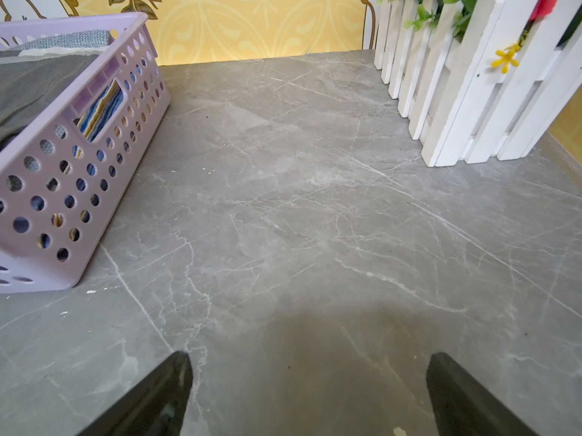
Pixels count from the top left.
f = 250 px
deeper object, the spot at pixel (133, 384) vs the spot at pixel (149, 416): the spot at pixel (133, 384)
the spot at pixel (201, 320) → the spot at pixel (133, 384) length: 0.05 m
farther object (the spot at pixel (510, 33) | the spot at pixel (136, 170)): the spot at pixel (136, 170)
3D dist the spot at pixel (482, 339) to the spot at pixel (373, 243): 0.08 m
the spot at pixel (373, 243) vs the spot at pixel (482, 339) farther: the spot at pixel (373, 243)
